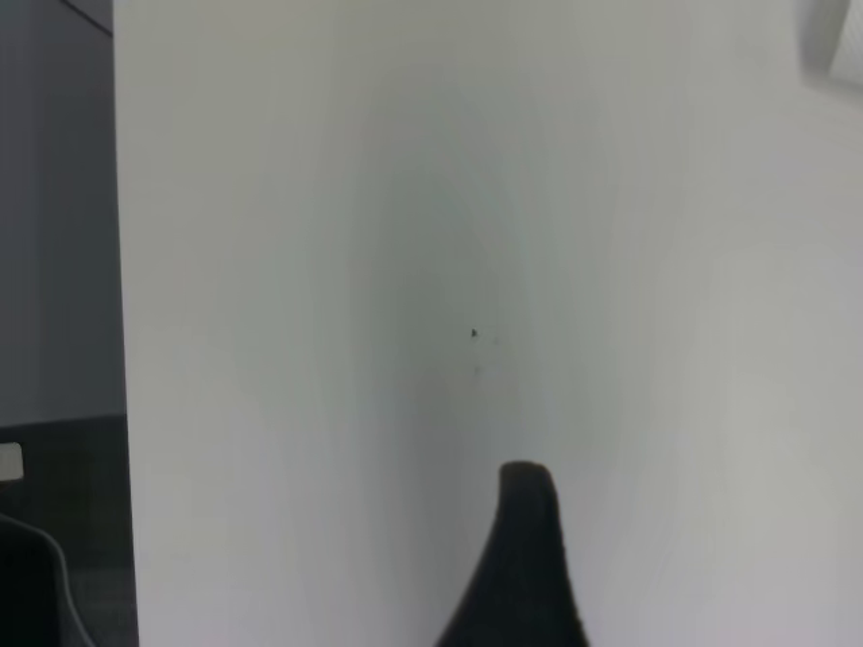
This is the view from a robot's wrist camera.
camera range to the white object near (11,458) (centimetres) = 135.3
